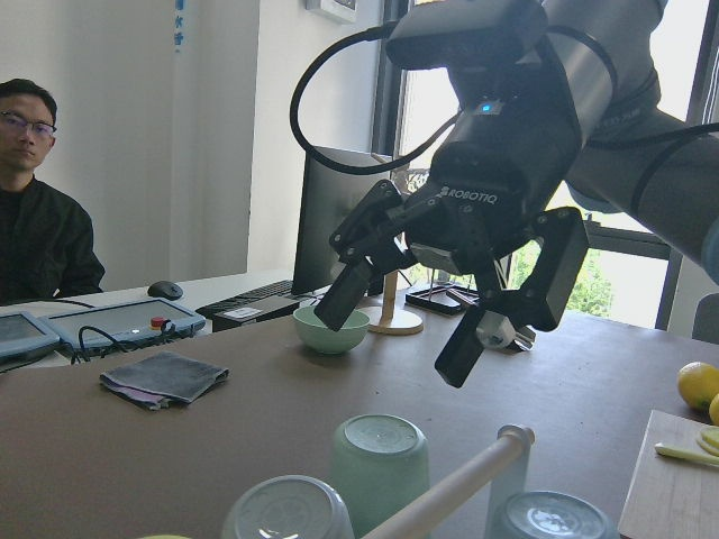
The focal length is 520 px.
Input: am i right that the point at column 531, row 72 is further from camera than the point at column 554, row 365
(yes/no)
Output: no
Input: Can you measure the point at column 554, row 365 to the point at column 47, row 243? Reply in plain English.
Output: Looks like 1.466 m.
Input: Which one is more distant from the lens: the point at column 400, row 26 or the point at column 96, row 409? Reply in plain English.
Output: The farther one is the point at column 96, row 409.
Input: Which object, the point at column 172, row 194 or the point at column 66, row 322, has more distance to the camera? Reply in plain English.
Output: Looks like the point at column 172, row 194.
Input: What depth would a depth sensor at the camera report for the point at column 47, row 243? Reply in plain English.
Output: About 1.577 m from the camera.
